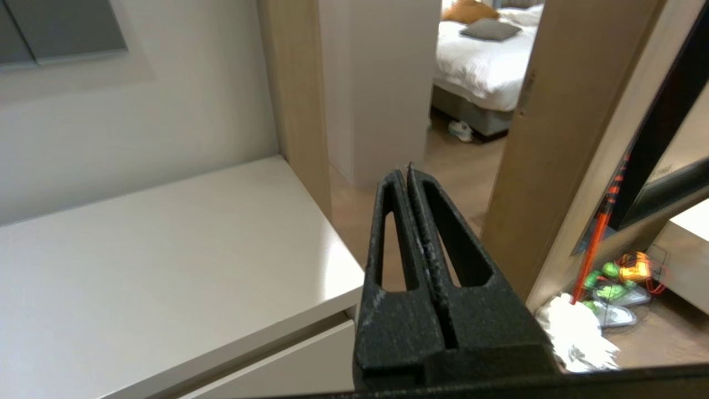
is the camera less than 100 centimeters away from the spot at pixel (x=333, y=373)
Yes.

Estimate the camera's range to the spot at pixel (x=256, y=322).
Around 34.6 centimeters.

what is distance of the spot at pixel (x=80, y=18) to the camera
Around 41.6 centimeters.

For this image, determine the depth of the spot at pixel (x=292, y=352).
Around 38.1 centimeters.

Checking: how far is the spot at pixel (x=20, y=366) from my camera right now?
Around 32.3 centimeters.

How far back from the lens is the spot at pixel (x=162, y=313)?
Around 36.3 centimeters.

how far is it the spot at pixel (x=307, y=359) to the spot at pixel (x=162, y=313)
Around 16.1 centimeters.

